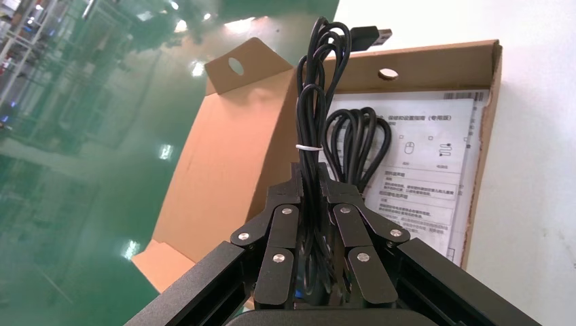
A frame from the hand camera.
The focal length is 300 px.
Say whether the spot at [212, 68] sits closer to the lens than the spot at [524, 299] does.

no

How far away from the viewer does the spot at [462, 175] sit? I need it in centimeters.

~23.8 centimetres

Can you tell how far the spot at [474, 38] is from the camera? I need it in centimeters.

~27.5 centimetres

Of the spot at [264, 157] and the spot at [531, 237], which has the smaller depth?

the spot at [531, 237]

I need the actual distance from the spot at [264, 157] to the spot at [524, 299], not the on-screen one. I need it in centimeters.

~23.1 centimetres

